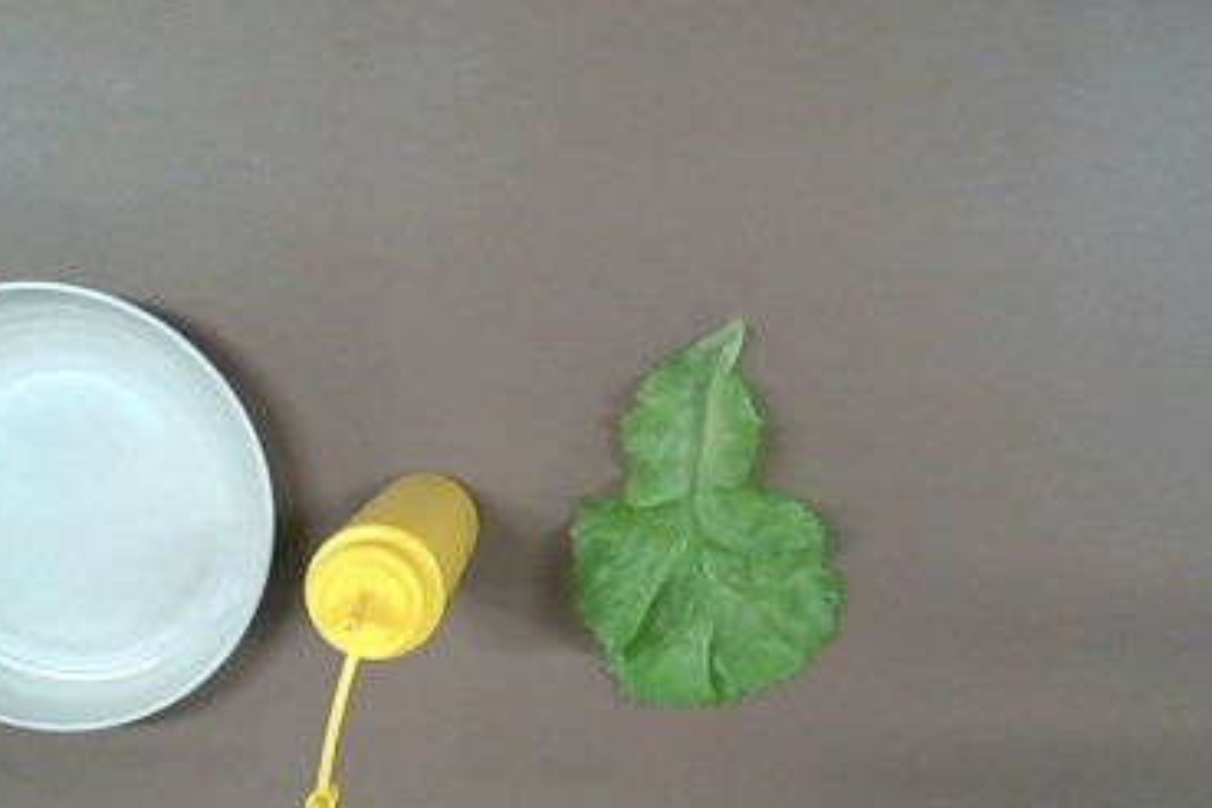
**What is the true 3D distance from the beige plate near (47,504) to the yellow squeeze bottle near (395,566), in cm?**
23.4 cm.

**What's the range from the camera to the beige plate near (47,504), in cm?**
57.1 cm.

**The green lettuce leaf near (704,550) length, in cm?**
14.0 cm.

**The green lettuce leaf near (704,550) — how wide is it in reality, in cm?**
9.7 cm.

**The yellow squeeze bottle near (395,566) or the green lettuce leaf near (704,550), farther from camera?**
The green lettuce leaf.

